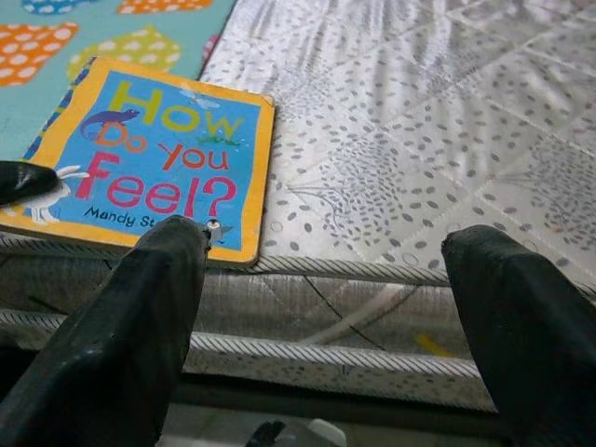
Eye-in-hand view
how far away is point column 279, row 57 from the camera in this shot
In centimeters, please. Its depth is about 42.6 cm.
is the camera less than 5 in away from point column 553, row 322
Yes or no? Yes.
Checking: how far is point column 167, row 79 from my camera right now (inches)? I'd estimate 13.8 in.
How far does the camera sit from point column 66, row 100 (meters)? 0.311 m from the camera.
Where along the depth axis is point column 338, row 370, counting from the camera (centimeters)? Roughly 30.9 cm from the viewpoint.
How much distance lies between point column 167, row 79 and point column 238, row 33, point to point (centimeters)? That's roughly 16.0 cm.
